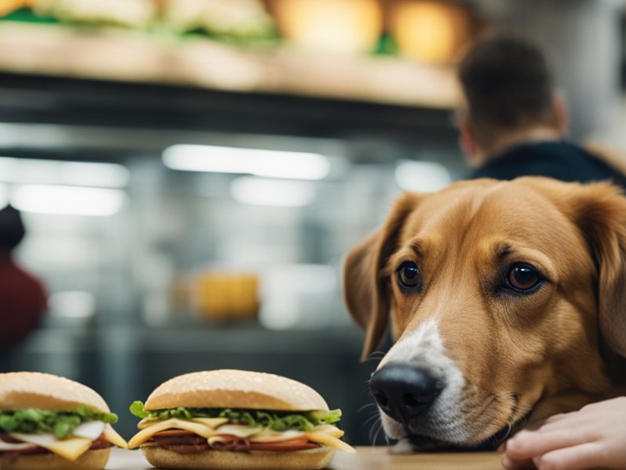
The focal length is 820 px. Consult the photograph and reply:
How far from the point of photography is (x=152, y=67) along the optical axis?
525 cm

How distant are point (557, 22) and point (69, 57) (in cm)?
323

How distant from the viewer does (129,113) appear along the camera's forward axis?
5.28 meters

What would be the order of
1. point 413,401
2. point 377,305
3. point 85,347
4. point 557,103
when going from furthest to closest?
1. point 85,347
2. point 557,103
3. point 377,305
4. point 413,401

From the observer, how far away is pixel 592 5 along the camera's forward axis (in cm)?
565

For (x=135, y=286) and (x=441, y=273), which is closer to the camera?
(x=441, y=273)

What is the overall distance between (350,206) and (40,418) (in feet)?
16.0

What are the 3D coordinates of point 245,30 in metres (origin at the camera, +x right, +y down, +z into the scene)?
(-0.45, -1.37, 5.47)

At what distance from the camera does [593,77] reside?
562 cm

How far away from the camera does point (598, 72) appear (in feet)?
18.5

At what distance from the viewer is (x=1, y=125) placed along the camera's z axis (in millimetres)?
5074

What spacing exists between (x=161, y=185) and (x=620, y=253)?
4288mm

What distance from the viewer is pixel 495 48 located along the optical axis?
2.82 m

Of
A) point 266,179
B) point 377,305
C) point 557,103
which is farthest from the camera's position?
point 266,179

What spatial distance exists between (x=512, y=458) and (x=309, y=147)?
4565 millimetres

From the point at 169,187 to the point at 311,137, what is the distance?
1.05m

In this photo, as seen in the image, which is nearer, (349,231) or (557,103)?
(557,103)

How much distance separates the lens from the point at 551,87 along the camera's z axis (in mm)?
2841

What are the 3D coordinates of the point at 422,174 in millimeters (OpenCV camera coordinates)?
(828, -456, 6327)

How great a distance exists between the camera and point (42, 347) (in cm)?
496

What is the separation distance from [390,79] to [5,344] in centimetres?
315

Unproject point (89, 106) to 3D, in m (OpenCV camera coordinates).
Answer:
(-1.43, -0.82, 5.17)
